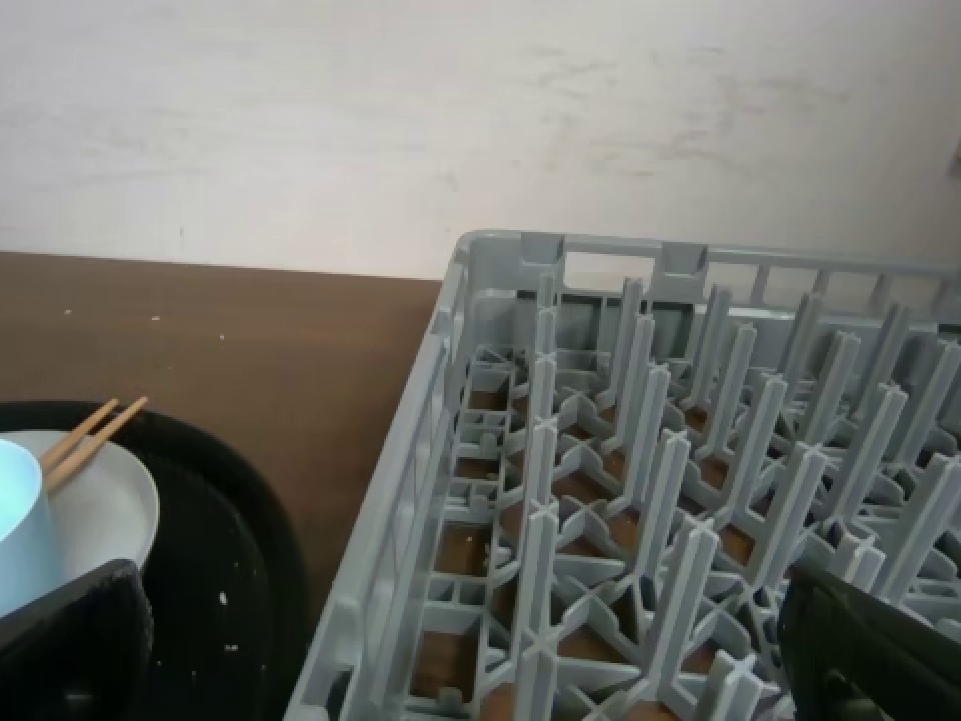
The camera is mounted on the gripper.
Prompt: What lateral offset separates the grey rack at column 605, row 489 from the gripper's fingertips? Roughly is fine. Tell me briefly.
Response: Roughly 8 cm right.

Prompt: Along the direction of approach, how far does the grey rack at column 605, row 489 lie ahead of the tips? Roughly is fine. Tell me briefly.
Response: 22 cm along the approach axis.

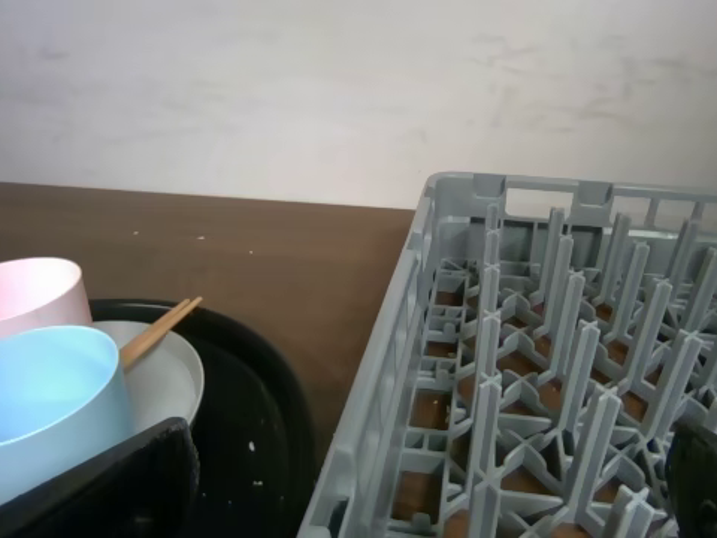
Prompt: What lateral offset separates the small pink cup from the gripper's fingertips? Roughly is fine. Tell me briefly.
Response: Roughly 25 cm left.

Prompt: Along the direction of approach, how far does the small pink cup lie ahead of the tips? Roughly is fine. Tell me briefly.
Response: 19 cm along the approach axis.

